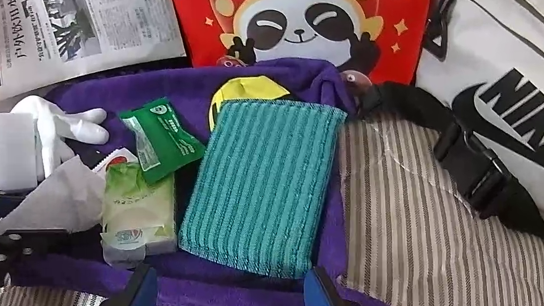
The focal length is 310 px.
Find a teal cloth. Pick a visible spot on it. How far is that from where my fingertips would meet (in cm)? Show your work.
Where the fingertips would meet: at (233, 277), depth ~ 12.9 cm
Teal cloth: at (260, 182), depth ~ 18.7 cm
Forward = object depth - fingertip depth = 18.7 - 12.9 = 5.8 cm
Right of the fingertips ~ 1.7 cm
Down from the fingertips ~ -4.2 cm
Straight-line distance = sqrt(forward**2 + right**2 + down**2) = sqrt(5.8**2 + 1.7**2 + (-4.2)**2) = 7.4 cm
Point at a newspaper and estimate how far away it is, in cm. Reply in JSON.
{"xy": [78, 5], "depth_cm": 25.4}
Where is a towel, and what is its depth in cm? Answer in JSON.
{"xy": [225, 298], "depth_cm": 16.2}
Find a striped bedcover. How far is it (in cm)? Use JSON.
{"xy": [452, 303], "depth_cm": 16.0}
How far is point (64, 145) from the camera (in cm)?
28.5
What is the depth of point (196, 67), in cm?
28.7
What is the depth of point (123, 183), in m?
0.226
